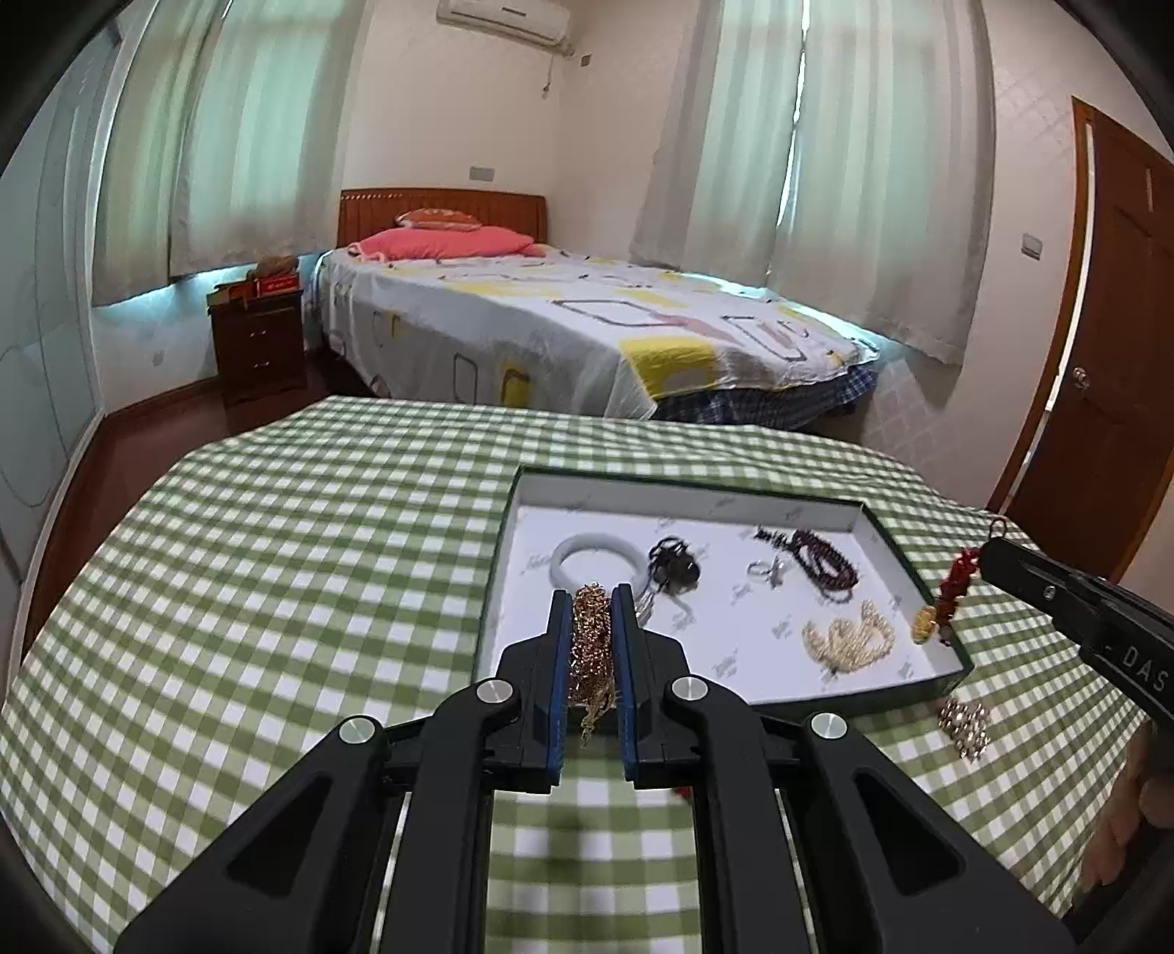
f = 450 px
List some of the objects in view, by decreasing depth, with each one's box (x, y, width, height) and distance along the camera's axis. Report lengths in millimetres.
pink pillow: [348, 226, 196, 36]; 1672 mm
brown wooden nightstand: [209, 289, 98, 116]; 1489 mm
bed: [314, 189, 563, 240]; 668 mm
white bangle: [550, 534, 99, 67]; 303 mm
white shallow box: [476, 467, 496, 251]; 281 mm

